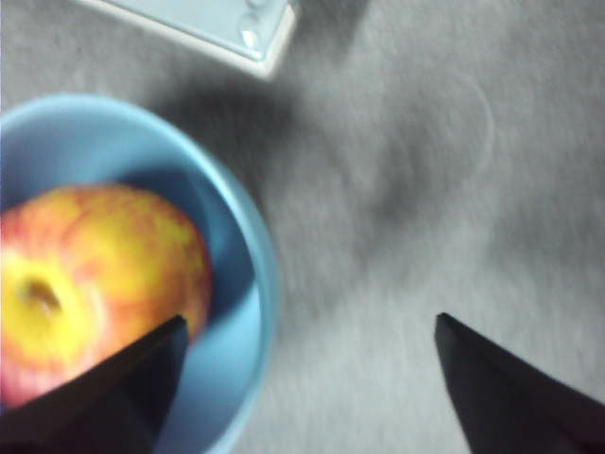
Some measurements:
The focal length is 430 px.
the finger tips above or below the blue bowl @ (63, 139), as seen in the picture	below
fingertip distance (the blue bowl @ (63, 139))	11 centimetres
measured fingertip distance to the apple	6 centimetres
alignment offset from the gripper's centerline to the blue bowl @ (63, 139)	left by 8 centimetres / up by 5 centimetres
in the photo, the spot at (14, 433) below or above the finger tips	below
